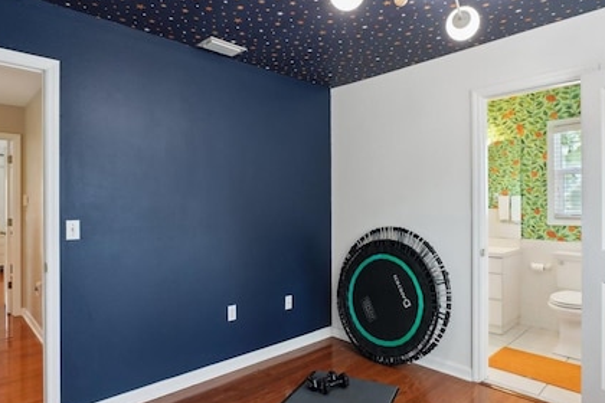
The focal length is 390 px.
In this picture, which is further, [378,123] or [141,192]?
[378,123]

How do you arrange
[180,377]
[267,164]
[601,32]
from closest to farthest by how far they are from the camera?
[601,32]
[180,377]
[267,164]

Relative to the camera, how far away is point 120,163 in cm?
255

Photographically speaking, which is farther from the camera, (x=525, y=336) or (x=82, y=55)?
(x=525, y=336)

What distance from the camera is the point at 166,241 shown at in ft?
9.07

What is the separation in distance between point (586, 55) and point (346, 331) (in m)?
2.70

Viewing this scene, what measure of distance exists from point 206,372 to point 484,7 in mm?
3066

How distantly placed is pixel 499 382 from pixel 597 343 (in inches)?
31.3

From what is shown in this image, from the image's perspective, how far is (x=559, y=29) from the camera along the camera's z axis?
2.53 metres

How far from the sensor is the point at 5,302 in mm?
5080

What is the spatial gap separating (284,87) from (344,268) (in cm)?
173

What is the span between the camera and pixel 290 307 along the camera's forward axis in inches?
140

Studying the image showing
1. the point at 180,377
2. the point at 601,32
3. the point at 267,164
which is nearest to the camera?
the point at 601,32

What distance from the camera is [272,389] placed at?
280cm

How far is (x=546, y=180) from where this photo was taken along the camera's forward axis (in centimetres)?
400

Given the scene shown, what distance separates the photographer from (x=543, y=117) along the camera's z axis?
403 cm

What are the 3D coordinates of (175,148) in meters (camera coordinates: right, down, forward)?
(-0.91, -0.38, 2.81)

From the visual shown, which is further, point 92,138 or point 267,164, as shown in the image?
point 267,164

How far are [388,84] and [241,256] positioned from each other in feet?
6.41

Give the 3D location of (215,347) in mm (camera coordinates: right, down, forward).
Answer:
(-663, 1112, 3015)

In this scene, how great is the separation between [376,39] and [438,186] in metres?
1.22

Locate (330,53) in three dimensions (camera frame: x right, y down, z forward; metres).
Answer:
(0.22, -1.13, 3.01)

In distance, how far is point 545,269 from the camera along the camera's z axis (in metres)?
3.95
